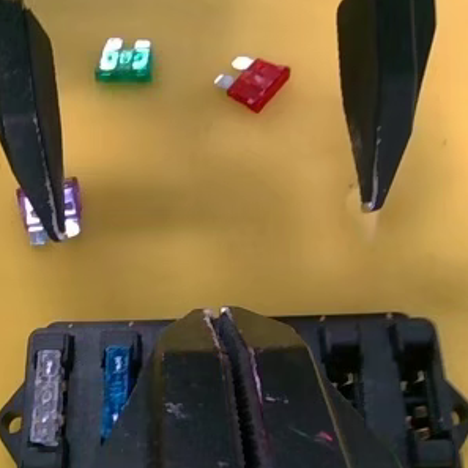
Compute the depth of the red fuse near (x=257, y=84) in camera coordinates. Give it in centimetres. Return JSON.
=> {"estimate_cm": 19.6}
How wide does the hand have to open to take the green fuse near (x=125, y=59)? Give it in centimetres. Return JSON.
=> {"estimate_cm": 1.8}
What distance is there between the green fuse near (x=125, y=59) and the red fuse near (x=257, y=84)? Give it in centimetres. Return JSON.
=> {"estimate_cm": 4.4}
